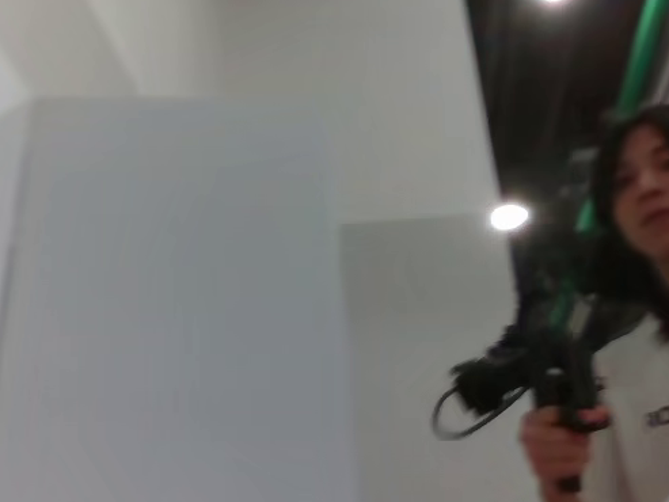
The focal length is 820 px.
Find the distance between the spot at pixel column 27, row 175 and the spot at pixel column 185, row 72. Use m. 1.22
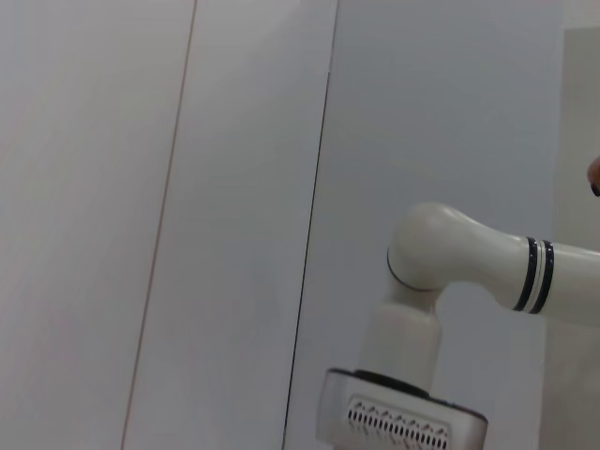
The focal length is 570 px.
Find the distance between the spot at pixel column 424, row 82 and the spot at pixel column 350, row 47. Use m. 0.17
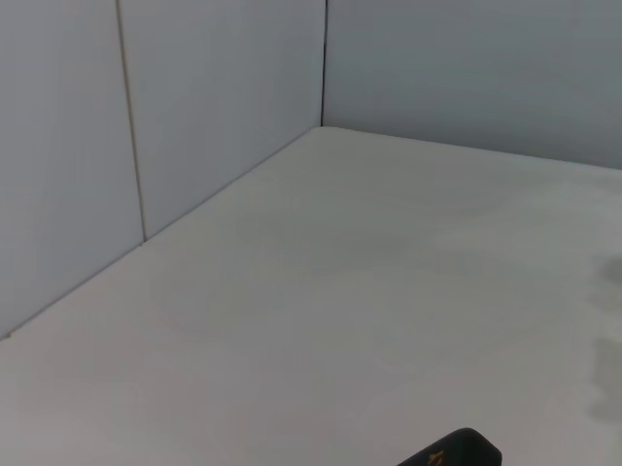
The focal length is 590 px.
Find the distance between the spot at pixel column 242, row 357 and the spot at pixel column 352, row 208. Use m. 0.25
